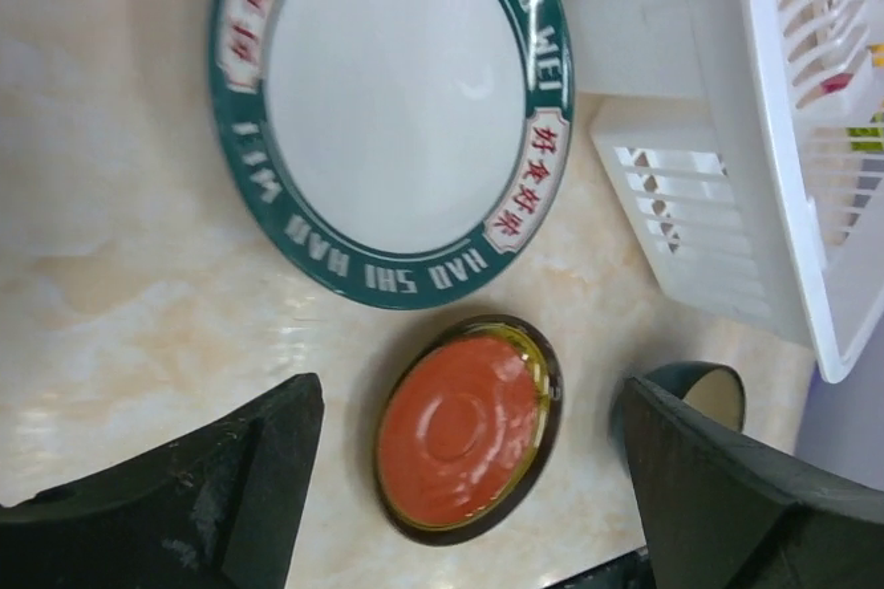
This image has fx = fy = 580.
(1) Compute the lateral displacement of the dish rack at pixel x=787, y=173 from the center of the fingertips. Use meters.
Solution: Right: 0.149 meters.
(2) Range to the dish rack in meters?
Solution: ~0.264 meters.
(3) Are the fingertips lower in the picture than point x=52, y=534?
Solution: No.
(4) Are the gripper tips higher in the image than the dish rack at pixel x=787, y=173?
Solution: No.
